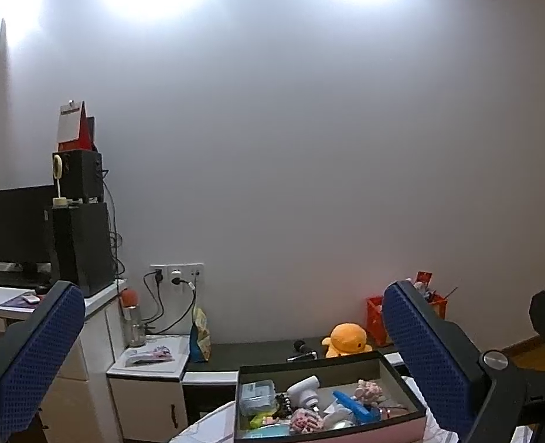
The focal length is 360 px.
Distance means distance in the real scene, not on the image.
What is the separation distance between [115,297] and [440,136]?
164.2cm

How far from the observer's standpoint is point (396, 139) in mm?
1561

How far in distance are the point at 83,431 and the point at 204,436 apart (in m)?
0.946

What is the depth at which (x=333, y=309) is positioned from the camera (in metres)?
1.603

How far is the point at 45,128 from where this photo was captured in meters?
1.490

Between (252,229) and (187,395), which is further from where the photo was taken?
(252,229)

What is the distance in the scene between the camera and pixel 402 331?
0.361ft

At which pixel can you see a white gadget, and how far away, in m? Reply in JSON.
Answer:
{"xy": [307, 387], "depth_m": 0.564}

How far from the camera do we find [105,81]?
1.484 metres

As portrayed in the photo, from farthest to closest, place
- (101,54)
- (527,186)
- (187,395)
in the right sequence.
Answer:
(527,186) → (101,54) → (187,395)

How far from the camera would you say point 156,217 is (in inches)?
60.56

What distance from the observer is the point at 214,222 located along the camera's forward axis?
1.550 meters

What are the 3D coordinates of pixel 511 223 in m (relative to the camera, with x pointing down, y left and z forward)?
(0.050, -1.278, 1.621)

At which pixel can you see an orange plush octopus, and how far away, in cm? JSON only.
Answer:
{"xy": [348, 340], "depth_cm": 131.8}

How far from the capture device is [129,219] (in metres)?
1.534

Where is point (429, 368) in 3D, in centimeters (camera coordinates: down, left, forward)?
(4.3, -4.6, 9.2)

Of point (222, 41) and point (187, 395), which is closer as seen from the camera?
point (187, 395)

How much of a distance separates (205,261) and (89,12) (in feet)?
4.601

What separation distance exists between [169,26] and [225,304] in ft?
4.341

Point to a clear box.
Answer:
(256, 392)
